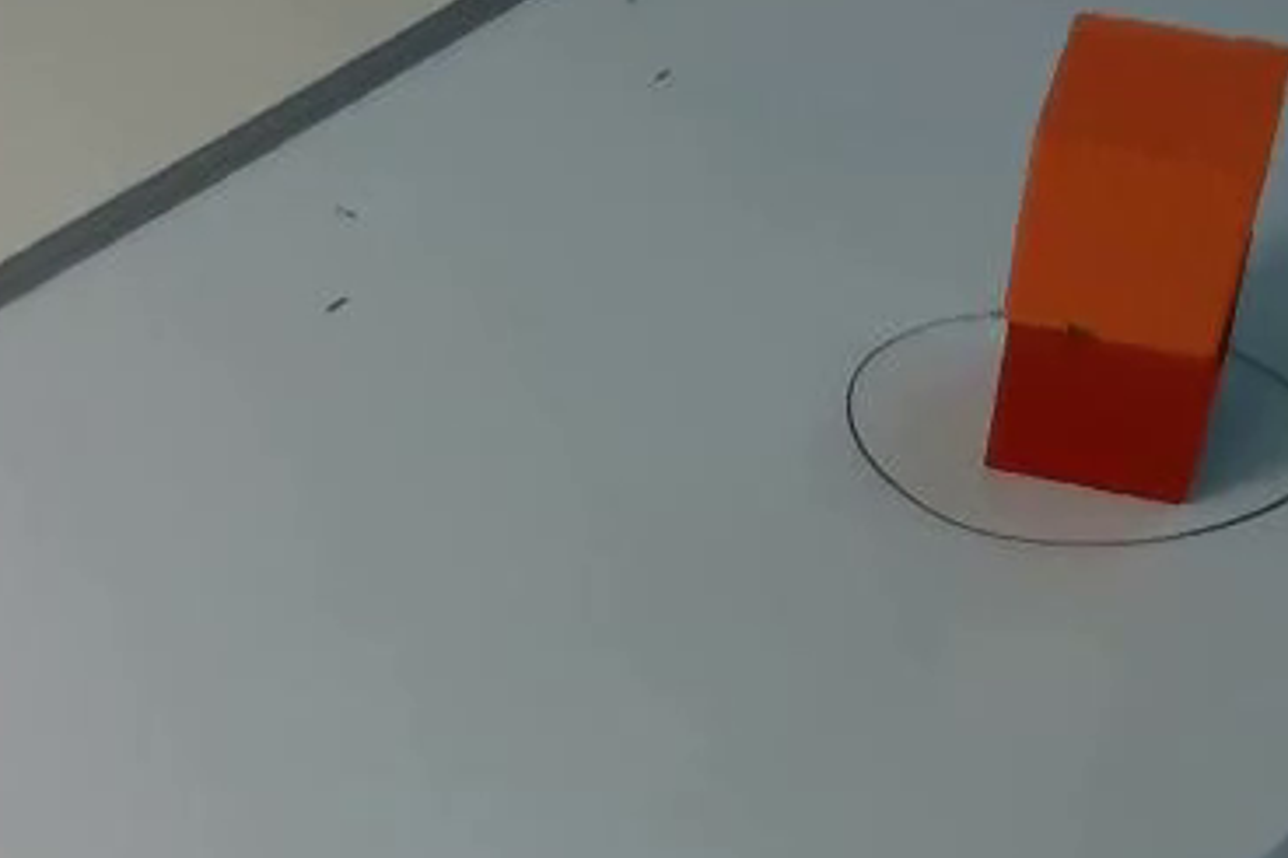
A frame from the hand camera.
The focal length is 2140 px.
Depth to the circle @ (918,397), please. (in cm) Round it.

56 cm.

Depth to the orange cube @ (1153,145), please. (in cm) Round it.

46 cm.

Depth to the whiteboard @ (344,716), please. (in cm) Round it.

51 cm.

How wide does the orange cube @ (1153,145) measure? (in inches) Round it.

2 in.

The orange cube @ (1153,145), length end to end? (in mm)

109 mm.

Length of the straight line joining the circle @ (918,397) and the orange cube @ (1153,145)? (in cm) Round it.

11 cm.

